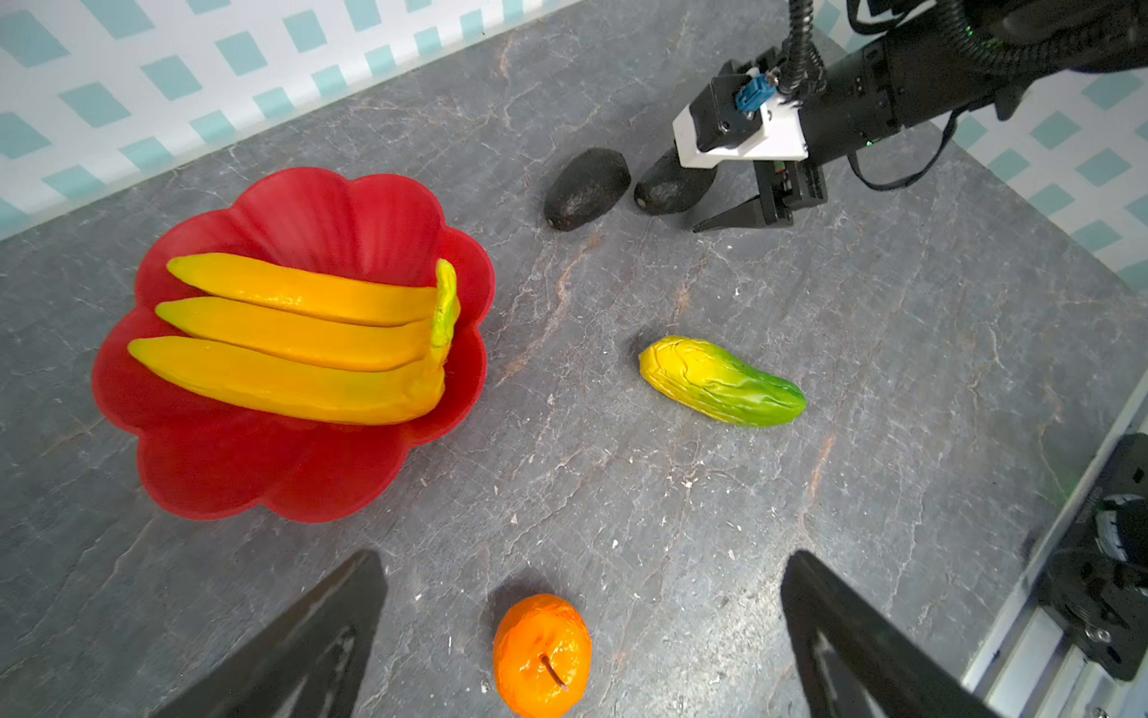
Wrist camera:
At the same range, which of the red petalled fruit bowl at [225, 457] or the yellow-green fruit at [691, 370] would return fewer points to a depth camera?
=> the yellow-green fruit
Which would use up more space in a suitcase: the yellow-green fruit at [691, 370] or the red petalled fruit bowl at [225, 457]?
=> the red petalled fruit bowl
